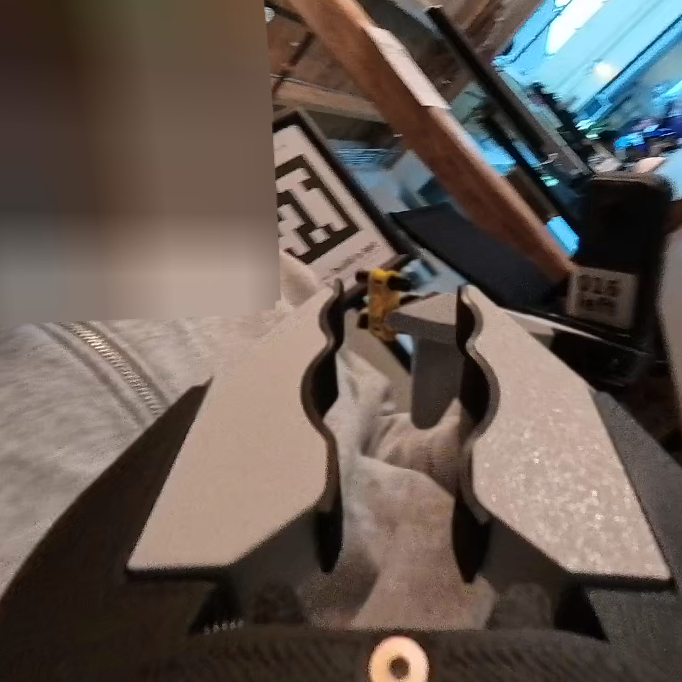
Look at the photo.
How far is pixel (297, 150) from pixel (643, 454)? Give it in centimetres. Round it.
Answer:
78 cm
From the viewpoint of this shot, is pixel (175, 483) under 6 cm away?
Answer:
no
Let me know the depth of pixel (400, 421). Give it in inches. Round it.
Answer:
15 in
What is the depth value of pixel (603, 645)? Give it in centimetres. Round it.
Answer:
5 cm
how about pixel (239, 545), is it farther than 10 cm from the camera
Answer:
no
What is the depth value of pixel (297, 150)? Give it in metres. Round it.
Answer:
0.78 m
